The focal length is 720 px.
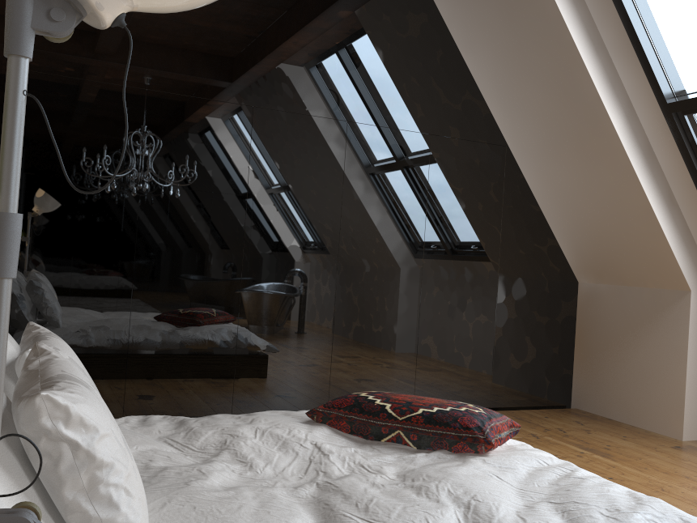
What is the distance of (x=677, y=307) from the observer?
4823 millimetres

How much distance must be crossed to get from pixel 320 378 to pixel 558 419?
1.79 metres

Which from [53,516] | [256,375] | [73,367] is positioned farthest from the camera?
[256,375]

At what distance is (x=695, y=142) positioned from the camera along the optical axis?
4281 millimetres

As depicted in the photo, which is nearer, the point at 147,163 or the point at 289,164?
the point at 147,163

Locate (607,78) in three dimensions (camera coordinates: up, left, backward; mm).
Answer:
(1140, -1611, -4393)

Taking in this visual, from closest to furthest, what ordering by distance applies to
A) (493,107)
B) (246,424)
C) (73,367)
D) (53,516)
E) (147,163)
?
(53,516), (73,367), (246,424), (147,163), (493,107)

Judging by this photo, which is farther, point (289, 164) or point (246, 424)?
point (289, 164)

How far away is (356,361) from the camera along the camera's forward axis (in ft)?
16.3

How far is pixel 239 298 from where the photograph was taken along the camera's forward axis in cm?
462

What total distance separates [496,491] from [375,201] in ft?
10.1

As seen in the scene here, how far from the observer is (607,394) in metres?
5.38

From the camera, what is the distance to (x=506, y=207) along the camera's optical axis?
5.43 m

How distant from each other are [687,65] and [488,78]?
1.45 m

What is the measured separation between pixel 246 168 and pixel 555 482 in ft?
9.77

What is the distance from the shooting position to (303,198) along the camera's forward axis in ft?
15.7

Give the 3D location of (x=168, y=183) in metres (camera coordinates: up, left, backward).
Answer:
(0.48, 1.10, -4.43)

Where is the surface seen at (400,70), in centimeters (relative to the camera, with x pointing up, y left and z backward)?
(135, -37, -504)

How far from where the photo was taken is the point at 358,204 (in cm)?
494

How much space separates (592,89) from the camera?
4.39 metres

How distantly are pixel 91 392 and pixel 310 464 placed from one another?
974mm

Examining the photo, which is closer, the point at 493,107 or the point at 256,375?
the point at 256,375

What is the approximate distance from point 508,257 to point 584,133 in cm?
117
